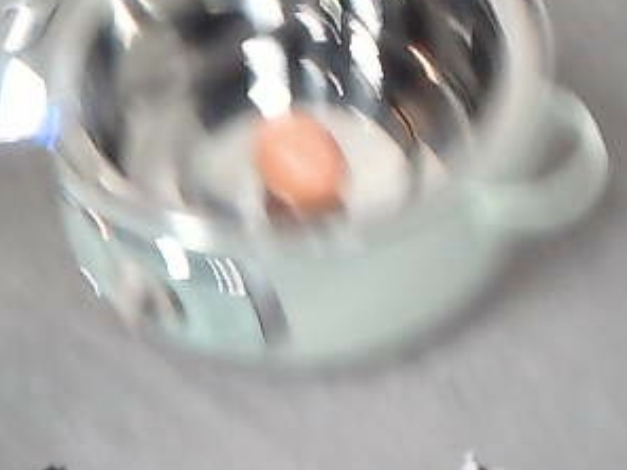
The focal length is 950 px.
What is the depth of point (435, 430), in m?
0.478
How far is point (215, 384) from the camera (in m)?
0.501
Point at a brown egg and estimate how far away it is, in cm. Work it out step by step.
Position in the image: (301, 166)
Opposite edges: (258, 174), (341, 154)
Size in the image = sqrt((341 - 258)^2 + (174 - 154)^2) = 85 px
Physical size: about 4.4 cm
Distance from the camera = focal length * physical size / size in the image = 950 * 4.4 / 85 = 49.2 cm
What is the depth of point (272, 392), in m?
0.495
